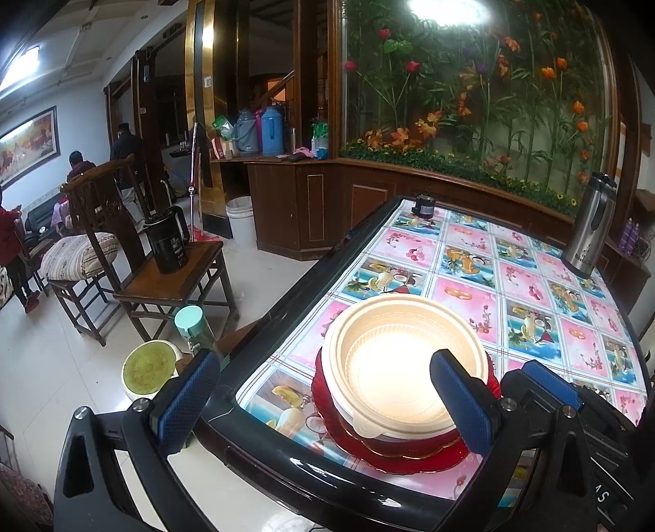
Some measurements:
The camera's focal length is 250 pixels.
Can you tell how far the green-capped bottle at (x=192, y=327) is from the camera? (in cm) Leave out the unit.

41.9

Depth estimate for the black kettle at (x=168, y=242), please. (in cm) Leave out the unit.

85.0

Depth to the small black jar at (x=423, y=204), please. (in cm) Leave out the unit.

64.5

Is the distance from the camera to the spot at (x=252, y=334) smaller than the distance from the camera to the spot at (x=226, y=481)? (yes/no)

Yes

How far off is the green-capped bottle at (x=192, y=327) from the small black jar at (x=423, y=204)? (in cm) Leave out the unit.

64.3

what depth is the spot at (x=381, y=319) at
(in cm) Leave out the unit.

24.9

The spot at (x=308, y=404) is how far from the camera? (in cm) Leave out the unit.

24.8

